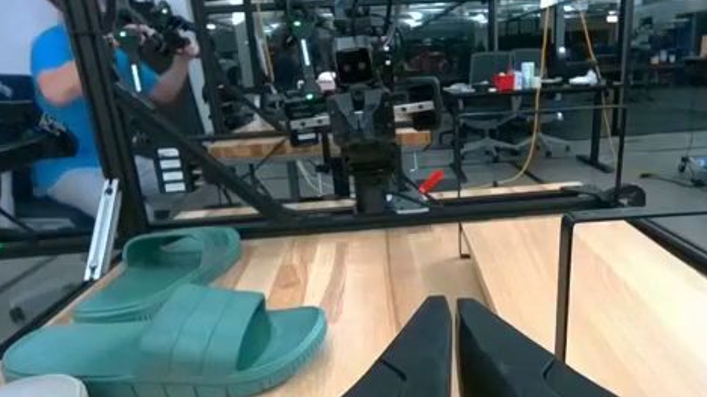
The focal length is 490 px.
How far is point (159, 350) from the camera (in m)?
0.37
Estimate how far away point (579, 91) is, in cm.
435.6
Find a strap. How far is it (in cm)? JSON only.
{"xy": [196, 331], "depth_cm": 38.5}
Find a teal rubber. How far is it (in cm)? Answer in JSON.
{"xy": [219, 349], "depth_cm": 37.7}
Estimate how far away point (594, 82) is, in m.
4.38
